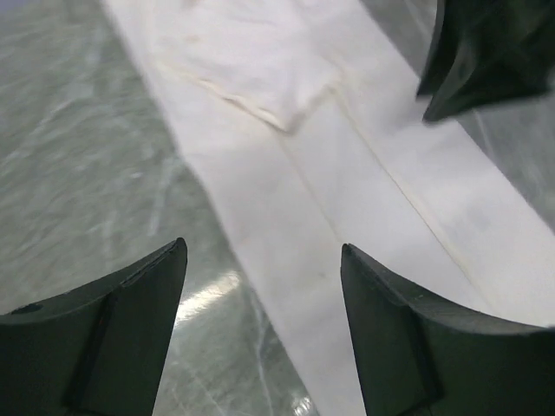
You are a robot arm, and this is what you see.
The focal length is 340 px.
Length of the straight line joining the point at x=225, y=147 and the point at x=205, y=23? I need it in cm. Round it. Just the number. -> 16
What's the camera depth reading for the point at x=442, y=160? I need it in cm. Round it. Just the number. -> 36
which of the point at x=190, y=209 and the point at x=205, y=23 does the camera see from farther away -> point at x=205, y=23
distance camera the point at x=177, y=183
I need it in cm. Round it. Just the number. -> 35
